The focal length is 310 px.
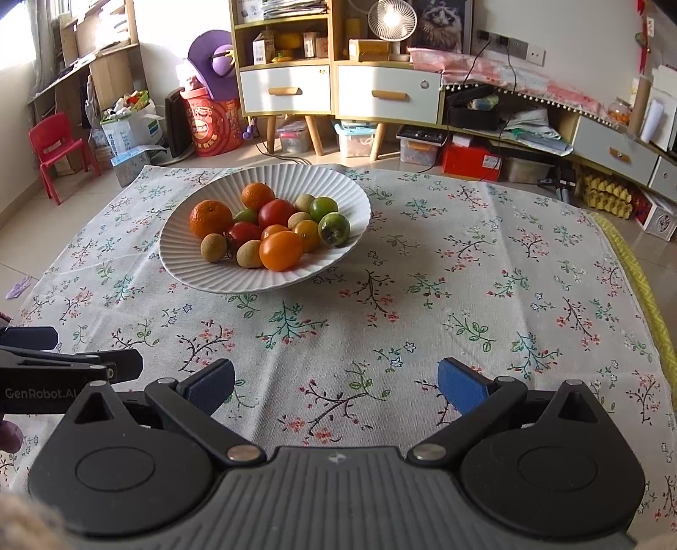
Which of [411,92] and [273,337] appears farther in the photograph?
[411,92]

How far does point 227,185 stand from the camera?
0.345 meters

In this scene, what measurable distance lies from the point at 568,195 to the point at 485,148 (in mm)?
382

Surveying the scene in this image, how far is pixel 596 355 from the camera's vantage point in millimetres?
202

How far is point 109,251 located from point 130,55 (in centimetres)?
174.9

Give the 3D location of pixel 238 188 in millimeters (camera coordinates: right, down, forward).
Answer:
(-114, -116, 347)

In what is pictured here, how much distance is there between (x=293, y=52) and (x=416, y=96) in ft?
1.750

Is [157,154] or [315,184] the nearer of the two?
[315,184]

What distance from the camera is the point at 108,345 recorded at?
23.9cm

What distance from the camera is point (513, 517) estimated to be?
1.34 inches

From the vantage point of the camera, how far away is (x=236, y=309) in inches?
10.50

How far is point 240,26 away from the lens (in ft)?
2.695

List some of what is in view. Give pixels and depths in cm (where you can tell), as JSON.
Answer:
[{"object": "white ribbed plate", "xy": [198, 277], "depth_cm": 24.0}, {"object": "window", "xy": [25, 38]}, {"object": "worktop", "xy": [465, 275], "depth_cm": 27.8}, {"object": "cabinet", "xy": [287, 91], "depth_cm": 99.4}, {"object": "orange tomato", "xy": [281, 250], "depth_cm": 24.6}]

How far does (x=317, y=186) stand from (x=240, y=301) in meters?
0.157

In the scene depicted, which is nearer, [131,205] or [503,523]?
[503,523]

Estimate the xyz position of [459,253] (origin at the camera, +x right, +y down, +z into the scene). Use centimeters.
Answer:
(12.4, -3.5, 29.8)

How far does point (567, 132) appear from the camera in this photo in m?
0.833

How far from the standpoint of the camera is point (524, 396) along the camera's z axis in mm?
75
